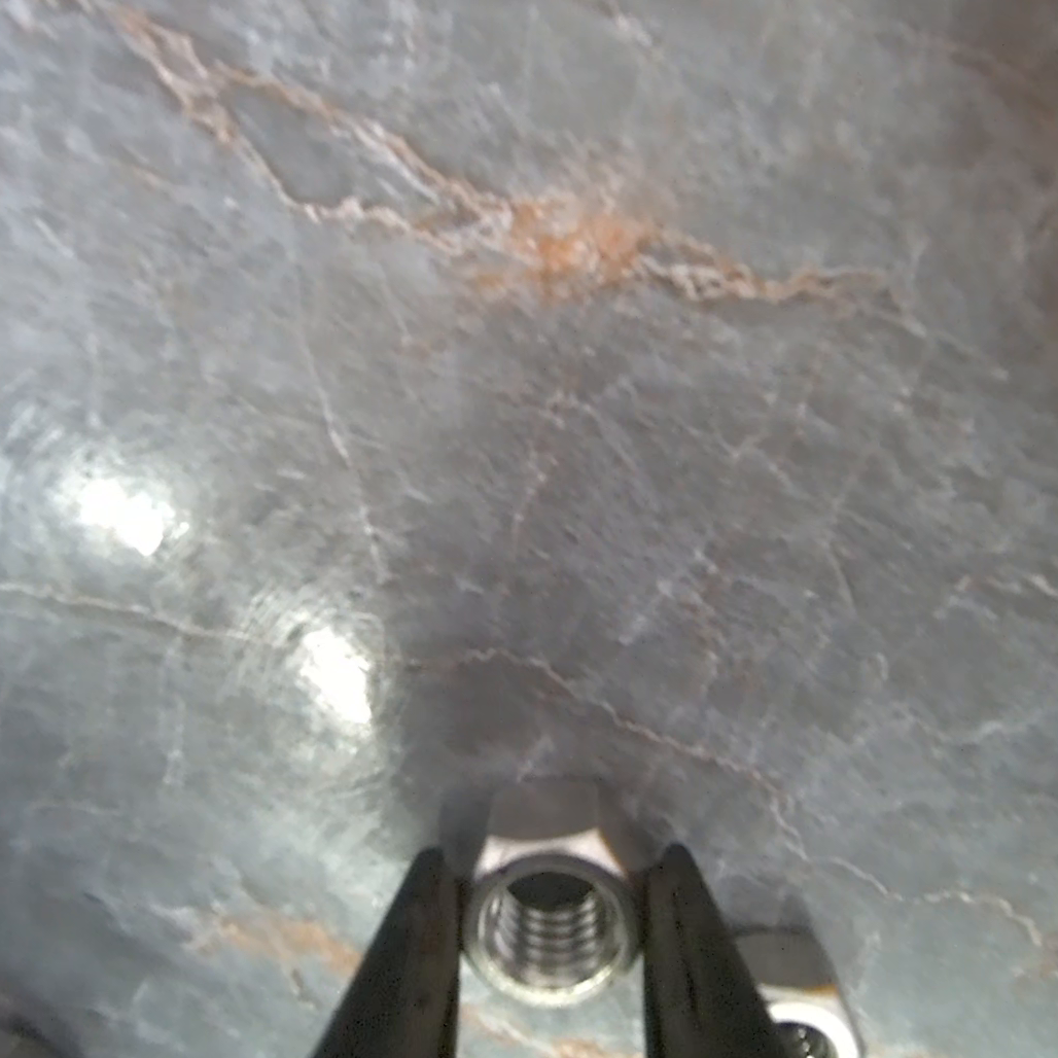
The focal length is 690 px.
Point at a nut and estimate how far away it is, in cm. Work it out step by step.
Location: (553, 900)
Endpoints: (471, 888), (636, 896)
Apparent size = √((636 − 471)² + (896 − 888)²) = 165 px
True size ≈ 2.1 cm
Depth = focal length × true size ÷ apparent size = 690 × 2.1 ÷ 165 = 8.8 cm
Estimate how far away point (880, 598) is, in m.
0.084
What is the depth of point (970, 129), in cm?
7.1
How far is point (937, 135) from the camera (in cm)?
7.2
